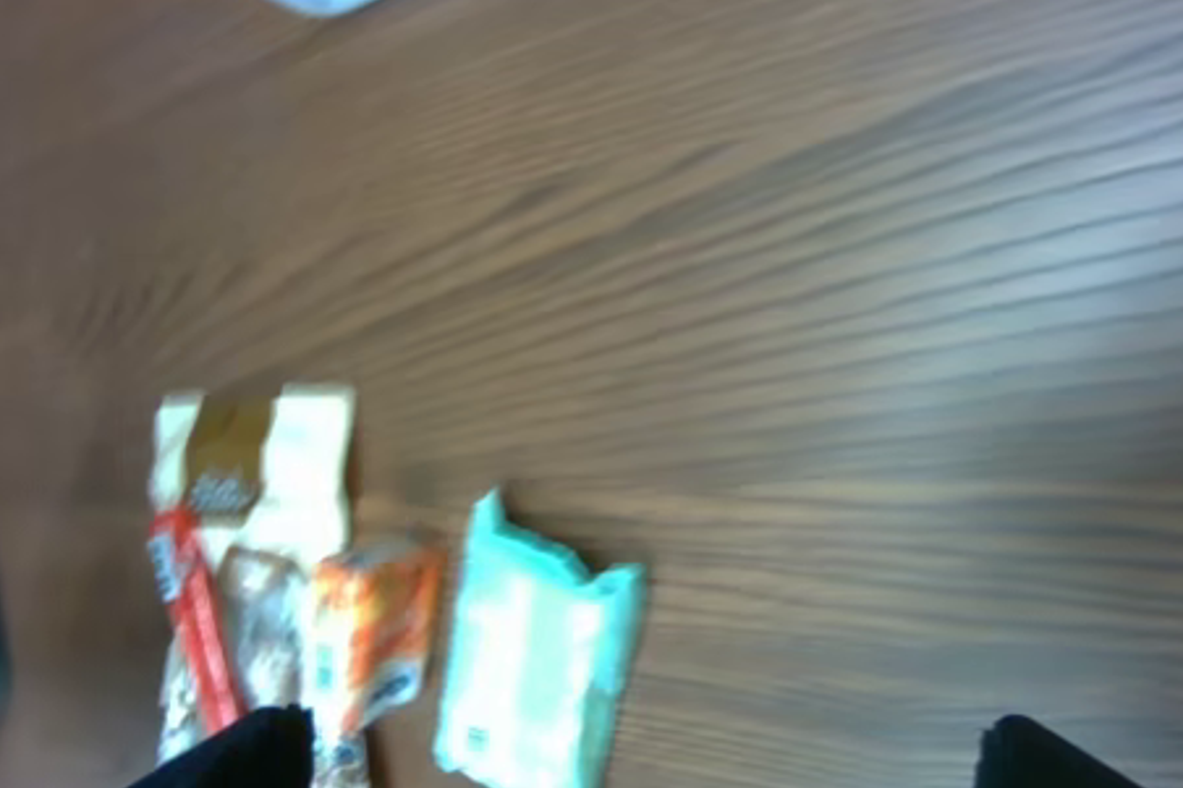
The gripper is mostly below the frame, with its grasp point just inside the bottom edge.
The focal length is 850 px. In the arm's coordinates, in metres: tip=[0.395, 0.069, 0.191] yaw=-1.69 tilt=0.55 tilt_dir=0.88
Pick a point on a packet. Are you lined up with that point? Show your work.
Packet: pixel (543, 616)
Spot straight below the gripper: (937, 478)
Error right in the image ≈ -0.136 m
Error up in the image ≈ -0.062 m
Image right, in the arm's axes = (cos(yaw), sin(yaw)) = (cos(-1.69), sin(-1.69)) = (-0.119, -0.993)
Image up, in the arm's axes = (-sin(yaw), cos(yaw)) = (0.993, -0.119)
Move = error right * image right + error up * image up = -0.136 * (-0.119, -0.993) + (-0.062) * (0.993, -0.119) = (-0.045, 0.142) m
New position = tip + move = (0.395, 0.069) + (-0.045, 0.142) = (0.350, 0.211) m
Distance to move = sqrt((-0.045)^2 + 0.142^2) = 0.149 m
Lined up (within 0.02 m)? 0.149 >= 0.02, so no
